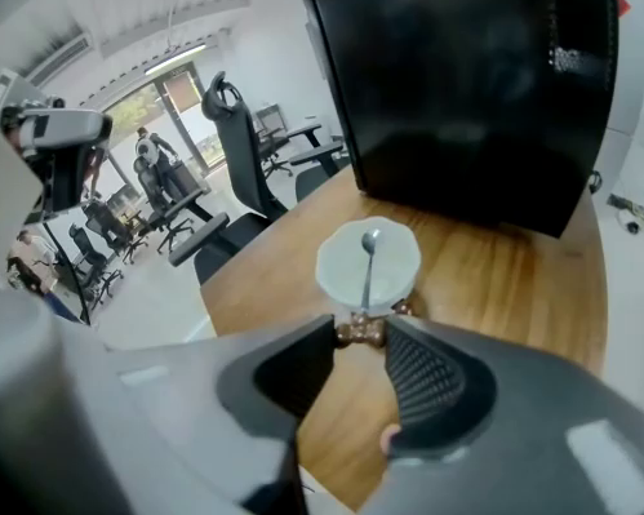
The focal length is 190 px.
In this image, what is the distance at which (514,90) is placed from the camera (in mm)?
84

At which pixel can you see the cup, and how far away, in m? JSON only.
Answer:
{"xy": [338, 270], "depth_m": 0.196}

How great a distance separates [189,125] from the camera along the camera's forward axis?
3.717 metres

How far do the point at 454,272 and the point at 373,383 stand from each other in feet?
0.552

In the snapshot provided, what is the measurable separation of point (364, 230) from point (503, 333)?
0.199 metres

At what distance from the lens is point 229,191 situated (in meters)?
3.442

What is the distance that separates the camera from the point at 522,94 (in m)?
0.081

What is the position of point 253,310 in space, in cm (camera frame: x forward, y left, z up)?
(31.2, 11.0, -8.5)

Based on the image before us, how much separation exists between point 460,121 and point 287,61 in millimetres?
3603

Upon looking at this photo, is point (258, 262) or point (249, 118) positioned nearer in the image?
point (258, 262)

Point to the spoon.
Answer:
(371,243)

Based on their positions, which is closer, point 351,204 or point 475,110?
point 475,110

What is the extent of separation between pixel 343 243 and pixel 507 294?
21.1 cm

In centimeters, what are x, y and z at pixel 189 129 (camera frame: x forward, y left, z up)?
(377.3, 340.4, 290.9)

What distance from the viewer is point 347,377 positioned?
0.665 ft

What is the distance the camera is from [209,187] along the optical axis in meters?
4.043

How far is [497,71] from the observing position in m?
0.083

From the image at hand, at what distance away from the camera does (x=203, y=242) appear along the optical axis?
0.575 m

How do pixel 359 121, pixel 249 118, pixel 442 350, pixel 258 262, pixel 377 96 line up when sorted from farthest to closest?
pixel 249 118 → pixel 258 262 → pixel 359 121 → pixel 377 96 → pixel 442 350
